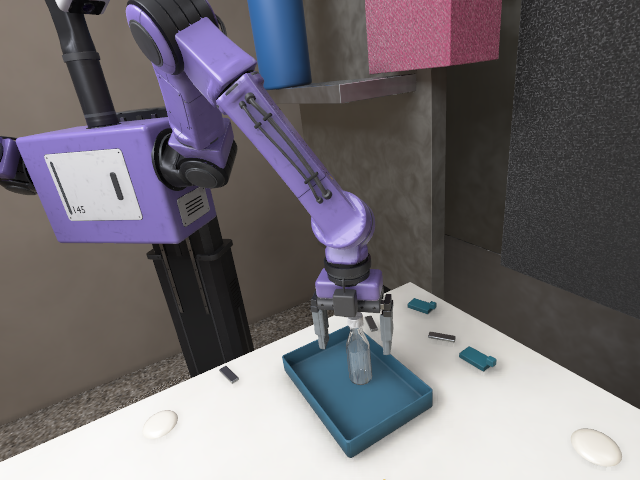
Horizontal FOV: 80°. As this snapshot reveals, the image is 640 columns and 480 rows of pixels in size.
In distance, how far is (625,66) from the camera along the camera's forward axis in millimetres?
691

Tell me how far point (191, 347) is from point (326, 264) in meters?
0.827

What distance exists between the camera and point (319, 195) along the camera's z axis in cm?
49.7

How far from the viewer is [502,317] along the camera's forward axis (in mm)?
1509

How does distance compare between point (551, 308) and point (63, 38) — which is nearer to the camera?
point (63, 38)

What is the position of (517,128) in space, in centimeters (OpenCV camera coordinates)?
(46.9, -26.5, 90.4)

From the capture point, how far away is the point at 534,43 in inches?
32.09

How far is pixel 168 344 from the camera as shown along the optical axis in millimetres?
1950

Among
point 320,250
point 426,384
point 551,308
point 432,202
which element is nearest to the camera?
point 426,384

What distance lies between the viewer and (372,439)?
54.1 centimetres

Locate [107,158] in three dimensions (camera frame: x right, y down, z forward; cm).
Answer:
(-41.8, -16.0, 75.0)

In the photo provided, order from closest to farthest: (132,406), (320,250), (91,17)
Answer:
(132,406)
(91,17)
(320,250)

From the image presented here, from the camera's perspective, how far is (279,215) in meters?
2.048

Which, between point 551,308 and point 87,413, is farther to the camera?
point 87,413

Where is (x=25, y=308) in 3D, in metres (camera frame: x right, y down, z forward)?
(-1.228, 0.286, 1.588)

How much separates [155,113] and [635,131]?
39.24 inches

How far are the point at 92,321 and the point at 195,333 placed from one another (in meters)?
0.870

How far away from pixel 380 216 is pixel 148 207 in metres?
0.702

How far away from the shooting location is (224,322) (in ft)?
3.662

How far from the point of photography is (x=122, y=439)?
60.8 cm

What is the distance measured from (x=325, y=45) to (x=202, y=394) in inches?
41.83

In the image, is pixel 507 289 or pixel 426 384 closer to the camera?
pixel 426 384

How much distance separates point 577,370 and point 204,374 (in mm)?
1245
